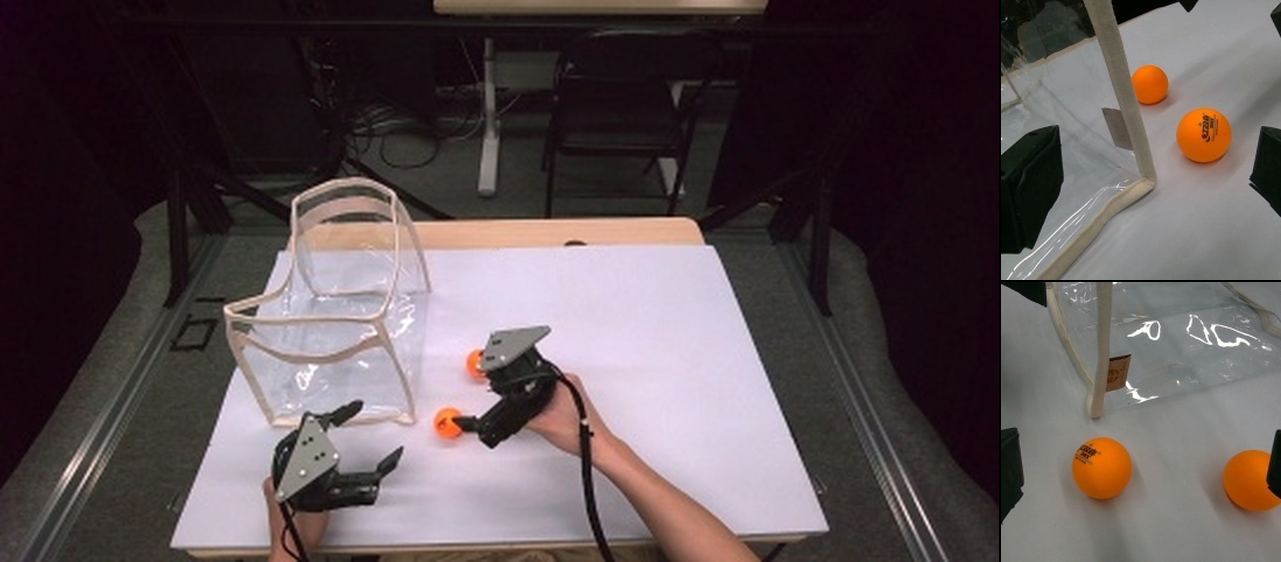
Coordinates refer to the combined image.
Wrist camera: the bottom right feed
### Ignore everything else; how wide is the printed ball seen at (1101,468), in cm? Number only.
3.7

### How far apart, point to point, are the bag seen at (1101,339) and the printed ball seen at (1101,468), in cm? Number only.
7.5

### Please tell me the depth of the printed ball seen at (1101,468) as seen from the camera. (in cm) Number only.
15.2

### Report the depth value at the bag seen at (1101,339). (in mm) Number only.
146

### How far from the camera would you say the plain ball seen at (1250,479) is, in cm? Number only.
15.8

